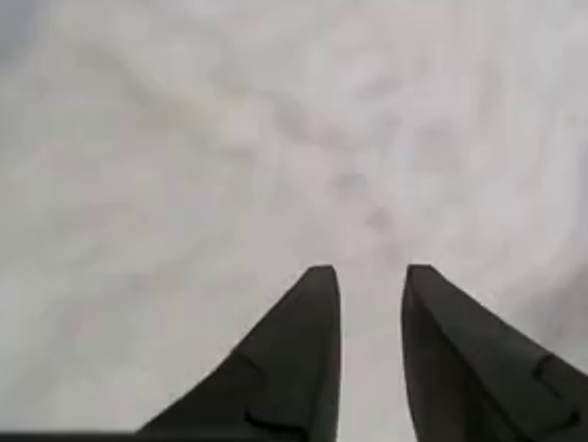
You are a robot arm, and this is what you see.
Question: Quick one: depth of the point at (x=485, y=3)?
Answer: From where the picture was taken, the point at (x=485, y=3) is about 23.9 cm away.

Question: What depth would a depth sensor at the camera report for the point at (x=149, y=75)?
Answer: The z-distance from the camera to the point at (x=149, y=75) is 24.3 cm.

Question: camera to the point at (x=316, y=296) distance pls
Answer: Looking through the camera, the point at (x=316, y=296) is about 9.1 cm away.

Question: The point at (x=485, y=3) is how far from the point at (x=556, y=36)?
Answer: A string stretched from the point at (x=556, y=36) to the point at (x=485, y=3) would measure 2.9 cm.

